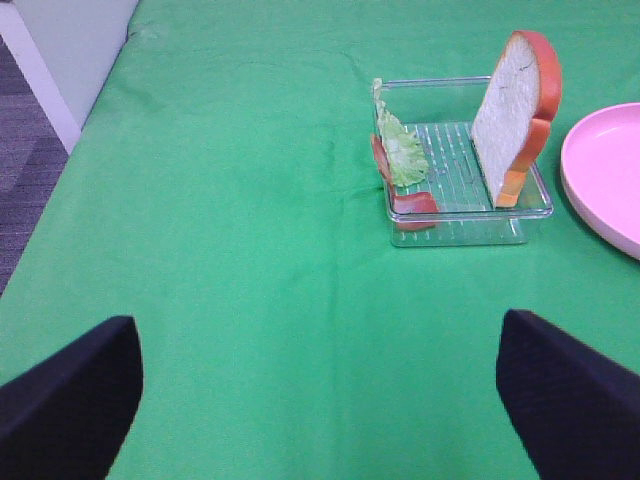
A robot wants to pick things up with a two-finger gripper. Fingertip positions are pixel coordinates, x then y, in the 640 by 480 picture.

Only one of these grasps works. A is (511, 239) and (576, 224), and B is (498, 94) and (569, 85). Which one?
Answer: B

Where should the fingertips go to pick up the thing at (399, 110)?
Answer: [[361, 97], [404, 124]]

